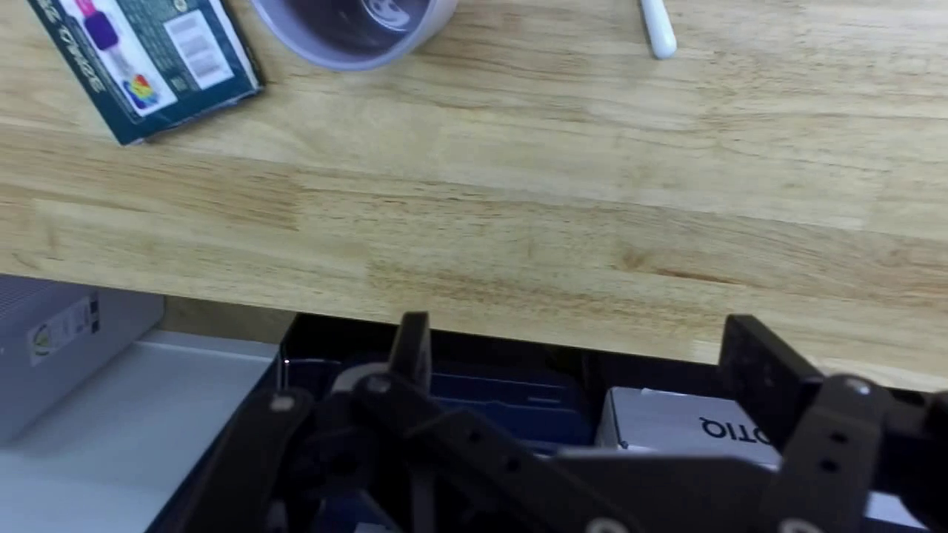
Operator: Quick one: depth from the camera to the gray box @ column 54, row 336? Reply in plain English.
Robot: Somewhere near 96.1 cm.
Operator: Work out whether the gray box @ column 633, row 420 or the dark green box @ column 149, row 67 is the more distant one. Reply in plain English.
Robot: The gray box is the more distant one.
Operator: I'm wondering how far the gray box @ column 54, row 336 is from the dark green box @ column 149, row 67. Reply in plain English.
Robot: They're about 86.1 cm apart.
